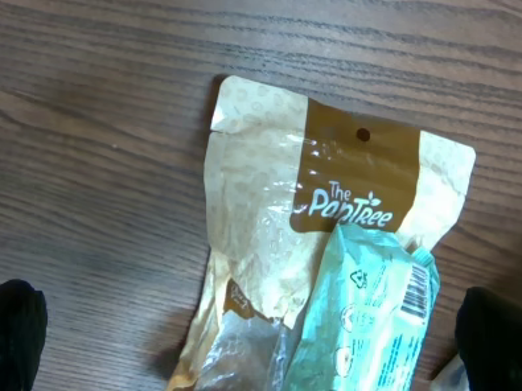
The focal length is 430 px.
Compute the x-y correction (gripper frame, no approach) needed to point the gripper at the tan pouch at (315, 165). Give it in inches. Move 1.3 inches right and 0.8 inches down.
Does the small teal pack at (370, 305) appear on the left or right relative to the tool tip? Right, that's it.
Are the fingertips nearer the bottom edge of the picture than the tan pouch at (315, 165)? Yes.
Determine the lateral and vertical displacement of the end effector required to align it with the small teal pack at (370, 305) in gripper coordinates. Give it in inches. Go 2.3 inches right and 3.1 inches down.
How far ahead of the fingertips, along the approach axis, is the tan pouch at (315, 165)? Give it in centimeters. 10.8 centimeters along the approach axis.
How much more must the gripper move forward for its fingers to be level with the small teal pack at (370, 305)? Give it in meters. Approx. 0.078 meters.
